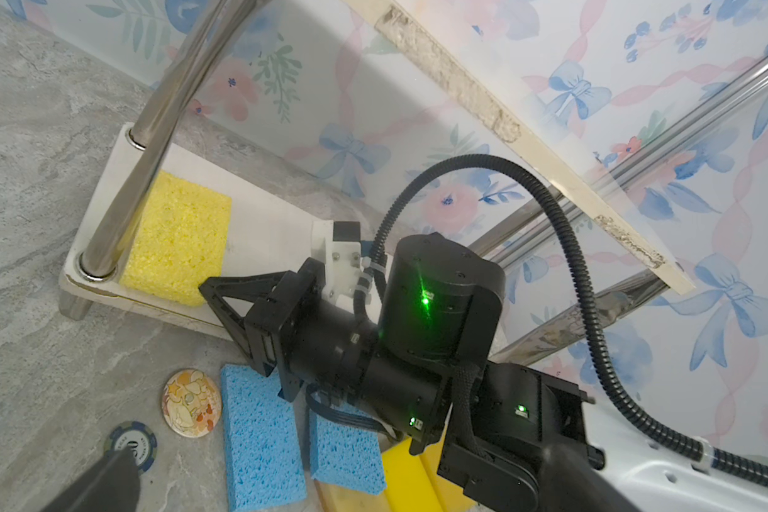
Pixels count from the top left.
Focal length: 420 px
Would the yellow sponge seen at (179, 244) have to move leftward in the picture to reach its centre? Answer in JSON. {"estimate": "no"}
If you pan a magnifier downward starting at the photo's top edge, which of the yellow sponge seen at (179, 244) or the blue sponge seen at (267, 482) does it pass over first? Answer in JSON. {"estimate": "the yellow sponge"}
Measuring in pixels up from the bottom edge of the photo, is the blue sponge seen at (267, 482) at a greater height than the yellow sponge seen at (179, 244)? Answer in JSON. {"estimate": "no"}
Relative to the gripper in the camera image, which side does the blue sponge seen at (267, 482) leave unoccupied, right or left? Answer in JSON. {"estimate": "right"}
Which way should the gripper move sideways to back away from the poker chip seen at (192, 404), right or left, from the camera's view? Answer in JSON. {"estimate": "right"}
